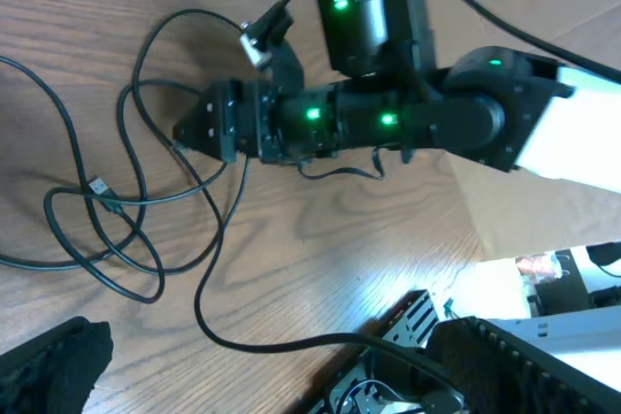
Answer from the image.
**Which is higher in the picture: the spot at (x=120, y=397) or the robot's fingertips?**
In the picture, the robot's fingertips appear higher than the spot at (x=120, y=397).

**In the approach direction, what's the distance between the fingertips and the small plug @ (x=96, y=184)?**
About 23 centimeters.

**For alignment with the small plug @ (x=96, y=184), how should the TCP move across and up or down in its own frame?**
Move 16 centimeters to the left and 5 centimeters down.

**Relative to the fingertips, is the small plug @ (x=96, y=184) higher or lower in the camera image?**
In the camera image, the small plug @ (x=96, y=184) appears higher than the fingertips.

